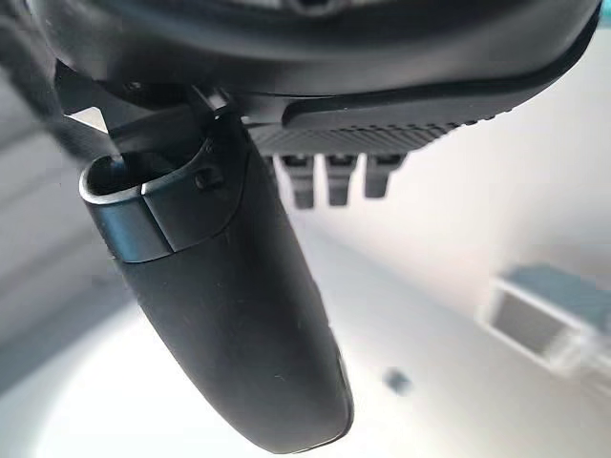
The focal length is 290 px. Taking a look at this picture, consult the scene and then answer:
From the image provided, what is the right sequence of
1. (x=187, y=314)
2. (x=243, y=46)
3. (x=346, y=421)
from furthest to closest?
(x=346, y=421), (x=187, y=314), (x=243, y=46)

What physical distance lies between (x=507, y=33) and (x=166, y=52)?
0.182 feet

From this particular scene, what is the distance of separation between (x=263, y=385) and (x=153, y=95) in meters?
0.07

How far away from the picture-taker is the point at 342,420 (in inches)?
3.58

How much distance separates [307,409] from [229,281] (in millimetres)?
49

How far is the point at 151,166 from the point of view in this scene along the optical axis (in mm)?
58

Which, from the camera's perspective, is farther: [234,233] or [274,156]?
[274,156]

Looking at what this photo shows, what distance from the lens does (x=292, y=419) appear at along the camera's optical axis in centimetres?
8.5

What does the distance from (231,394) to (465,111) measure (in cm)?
9.0

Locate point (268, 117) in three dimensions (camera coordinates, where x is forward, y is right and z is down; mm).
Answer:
(63, -8, -26)

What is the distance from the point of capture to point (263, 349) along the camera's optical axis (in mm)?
73

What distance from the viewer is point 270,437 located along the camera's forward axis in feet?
0.28

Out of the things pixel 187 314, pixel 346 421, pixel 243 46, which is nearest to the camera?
pixel 243 46

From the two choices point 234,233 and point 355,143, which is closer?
point 234,233

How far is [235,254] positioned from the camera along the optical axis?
0.06m

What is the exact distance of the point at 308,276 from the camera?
0.08m

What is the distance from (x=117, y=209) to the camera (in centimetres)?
5.5

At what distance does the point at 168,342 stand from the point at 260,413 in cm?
3.4

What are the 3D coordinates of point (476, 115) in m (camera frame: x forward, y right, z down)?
(0.065, 0.039, -0.027)

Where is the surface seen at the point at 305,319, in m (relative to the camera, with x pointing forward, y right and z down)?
(0.077, 0.000, 0.022)

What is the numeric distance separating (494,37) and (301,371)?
0.08 m

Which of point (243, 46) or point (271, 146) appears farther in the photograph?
point (271, 146)

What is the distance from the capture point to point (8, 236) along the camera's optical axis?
1309mm
